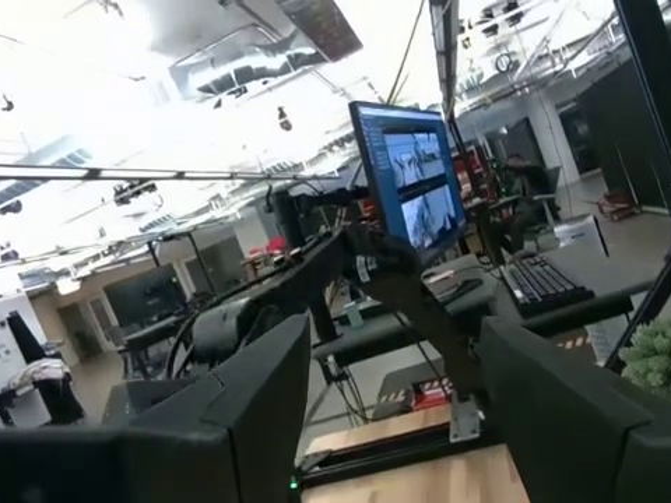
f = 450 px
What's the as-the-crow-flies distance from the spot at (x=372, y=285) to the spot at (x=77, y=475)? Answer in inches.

20.6

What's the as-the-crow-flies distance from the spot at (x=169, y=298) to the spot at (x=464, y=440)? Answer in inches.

157.7

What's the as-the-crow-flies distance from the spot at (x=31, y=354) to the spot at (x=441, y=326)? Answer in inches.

198.8

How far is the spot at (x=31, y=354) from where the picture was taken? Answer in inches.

177.0

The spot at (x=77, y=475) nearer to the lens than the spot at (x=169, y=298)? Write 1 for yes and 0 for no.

1

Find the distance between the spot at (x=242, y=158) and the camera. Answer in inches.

196.9

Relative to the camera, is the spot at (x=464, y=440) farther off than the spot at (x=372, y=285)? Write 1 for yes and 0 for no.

1

